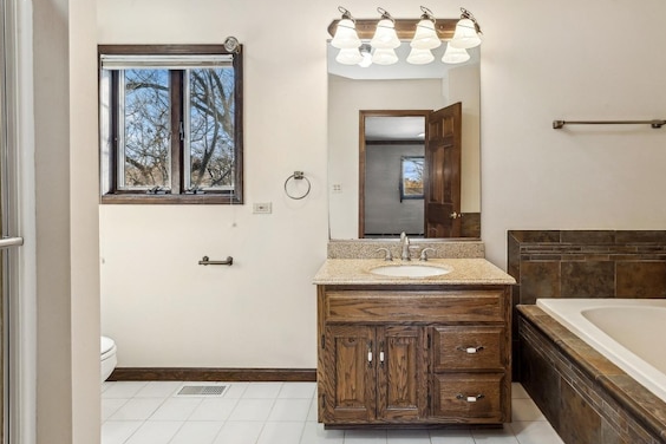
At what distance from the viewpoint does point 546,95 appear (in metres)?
2.71

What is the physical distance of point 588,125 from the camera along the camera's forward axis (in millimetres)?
2706

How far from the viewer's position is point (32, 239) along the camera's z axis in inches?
36.3

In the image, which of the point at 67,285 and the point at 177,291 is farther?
the point at 177,291

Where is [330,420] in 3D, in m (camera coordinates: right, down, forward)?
(-0.02, 0.96, 2.11)

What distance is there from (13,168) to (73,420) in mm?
586

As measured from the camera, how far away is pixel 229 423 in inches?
89.1

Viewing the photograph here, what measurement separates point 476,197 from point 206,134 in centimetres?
175

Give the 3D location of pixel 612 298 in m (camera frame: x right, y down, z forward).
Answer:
(1.68, 0.46, 2.72)

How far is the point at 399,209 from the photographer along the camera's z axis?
2713mm

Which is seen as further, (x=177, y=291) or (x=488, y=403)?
(x=177, y=291)

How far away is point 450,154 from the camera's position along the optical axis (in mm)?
2692

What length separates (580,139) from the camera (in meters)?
2.72

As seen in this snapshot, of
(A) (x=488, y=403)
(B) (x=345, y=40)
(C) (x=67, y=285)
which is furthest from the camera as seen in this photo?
(B) (x=345, y=40)

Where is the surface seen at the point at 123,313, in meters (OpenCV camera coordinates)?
(-1.35, 0.59, 2.77)

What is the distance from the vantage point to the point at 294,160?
275 cm

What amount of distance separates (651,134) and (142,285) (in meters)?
3.26

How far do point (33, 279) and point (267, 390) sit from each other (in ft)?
6.48

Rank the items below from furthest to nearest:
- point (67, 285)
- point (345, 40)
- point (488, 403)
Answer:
point (345, 40)
point (488, 403)
point (67, 285)

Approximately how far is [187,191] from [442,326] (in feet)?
5.77

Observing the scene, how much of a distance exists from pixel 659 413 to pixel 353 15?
2440 mm

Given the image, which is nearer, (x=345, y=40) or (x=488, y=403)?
(x=488, y=403)

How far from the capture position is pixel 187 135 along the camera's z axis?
2.81 m
